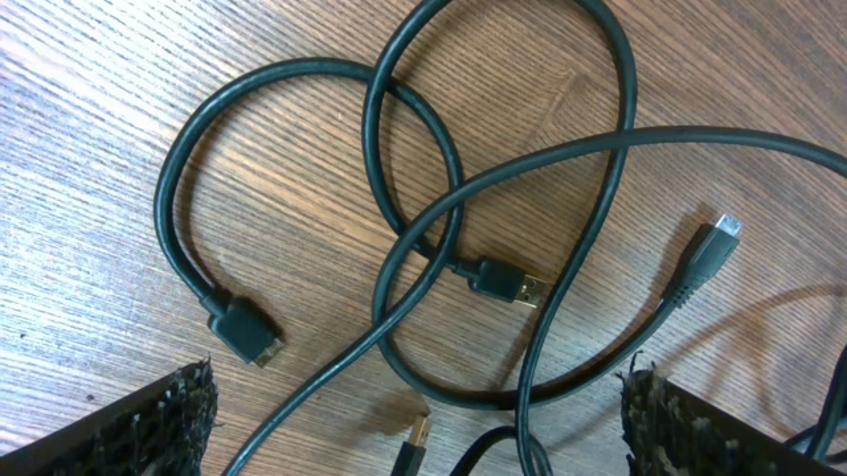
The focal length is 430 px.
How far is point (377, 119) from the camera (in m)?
0.141
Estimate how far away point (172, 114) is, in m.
0.137
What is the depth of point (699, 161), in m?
0.178
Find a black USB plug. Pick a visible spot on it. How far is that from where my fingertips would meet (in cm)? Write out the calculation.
Where the fingertips would meet: pixel (420, 391), depth ~ 9.5 cm
Black USB plug: pixel (712, 243), depth ~ 18.1 cm
Forward = object depth - fingertip depth = 18.1 - 9.5 = 8.6 cm
Right of the fingertips ~ 12.3 cm
Down from the fingertips ~ -3.2 cm
Total distance = sqrt(forward**2 + right**2 + down**2) = sqrt(8.6**2 + 12.3**2 + (-3.2)**2) = 15.3 cm
